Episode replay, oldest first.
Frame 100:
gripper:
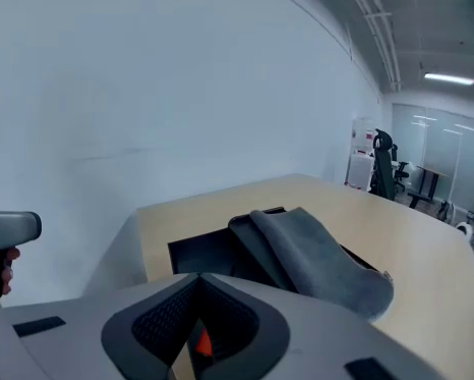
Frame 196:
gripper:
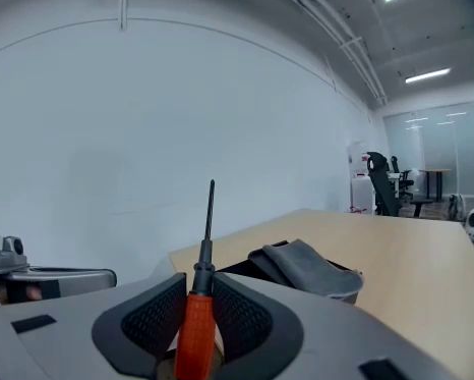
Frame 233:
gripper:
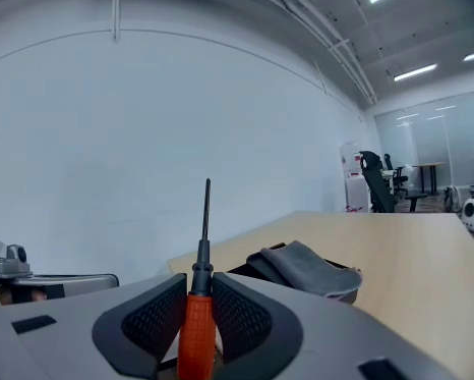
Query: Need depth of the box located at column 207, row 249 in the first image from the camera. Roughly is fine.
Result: Roughly 268mm
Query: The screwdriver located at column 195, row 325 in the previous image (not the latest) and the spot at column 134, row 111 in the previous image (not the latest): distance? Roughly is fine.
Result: Roughly 767mm
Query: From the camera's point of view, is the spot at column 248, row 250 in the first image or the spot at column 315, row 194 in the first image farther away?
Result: The spot at column 315, row 194 in the first image
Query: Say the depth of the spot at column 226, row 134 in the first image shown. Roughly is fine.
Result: Roughly 653mm
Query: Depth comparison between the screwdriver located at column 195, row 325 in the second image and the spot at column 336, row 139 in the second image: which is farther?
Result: The spot at column 336, row 139 in the second image
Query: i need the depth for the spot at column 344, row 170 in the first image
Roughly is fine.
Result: Roughly 1600mm
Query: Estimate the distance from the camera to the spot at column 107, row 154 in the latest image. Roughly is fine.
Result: Roughly 494mm
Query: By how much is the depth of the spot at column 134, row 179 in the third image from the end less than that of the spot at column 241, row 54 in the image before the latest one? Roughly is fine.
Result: 432mm
